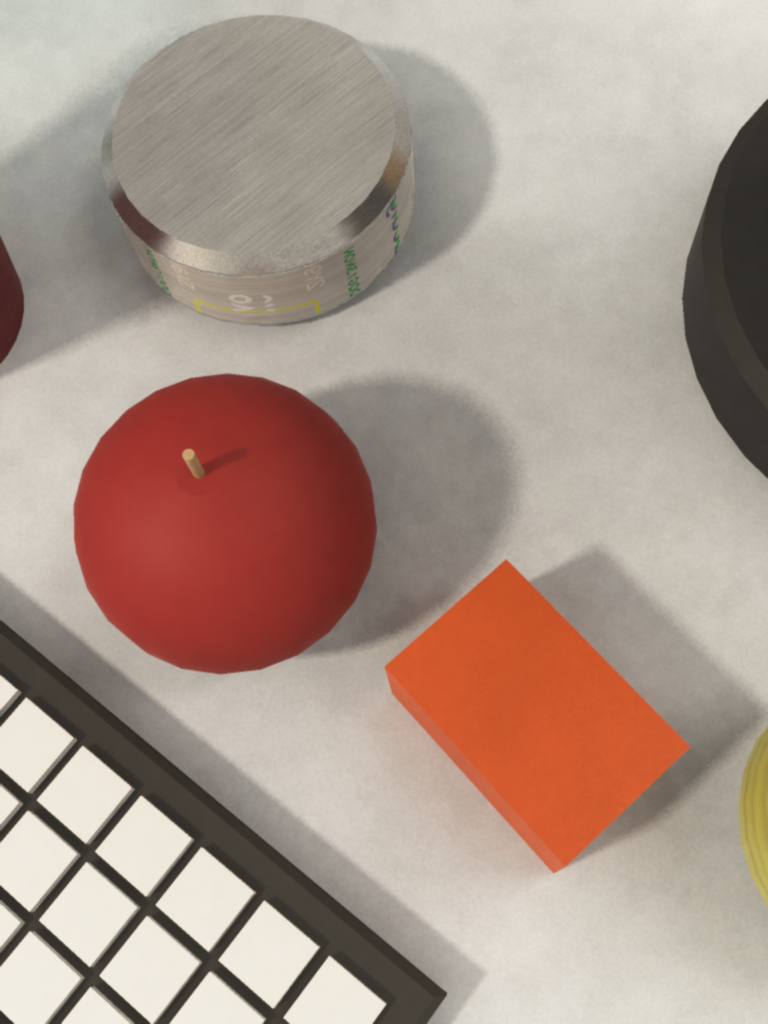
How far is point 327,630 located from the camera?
269 millimetres

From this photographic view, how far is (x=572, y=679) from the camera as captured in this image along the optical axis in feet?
0.853

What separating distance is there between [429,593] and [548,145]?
0.469 ft

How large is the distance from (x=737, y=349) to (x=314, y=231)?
4.36 inches

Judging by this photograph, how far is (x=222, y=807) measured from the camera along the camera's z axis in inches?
10.84

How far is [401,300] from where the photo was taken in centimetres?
33.2

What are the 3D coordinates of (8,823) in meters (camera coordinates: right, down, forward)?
(-0.089, 0.074, 0.275)

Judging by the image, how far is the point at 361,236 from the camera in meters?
0.305

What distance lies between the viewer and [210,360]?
329mm

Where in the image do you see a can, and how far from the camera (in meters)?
(262, 168), 0.308 meters

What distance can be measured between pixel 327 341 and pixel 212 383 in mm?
73

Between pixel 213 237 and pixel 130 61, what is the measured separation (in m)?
0.103

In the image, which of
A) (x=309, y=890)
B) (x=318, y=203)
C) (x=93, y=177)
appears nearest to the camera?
(x=309, y=890)

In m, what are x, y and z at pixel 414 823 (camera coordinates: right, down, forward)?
(0.007, 0.076, 0.283)

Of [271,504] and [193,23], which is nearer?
[271,504]

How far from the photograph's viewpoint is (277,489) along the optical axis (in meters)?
0.247

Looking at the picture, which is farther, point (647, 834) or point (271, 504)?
point (647, 834)

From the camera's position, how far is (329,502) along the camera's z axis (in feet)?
0.831
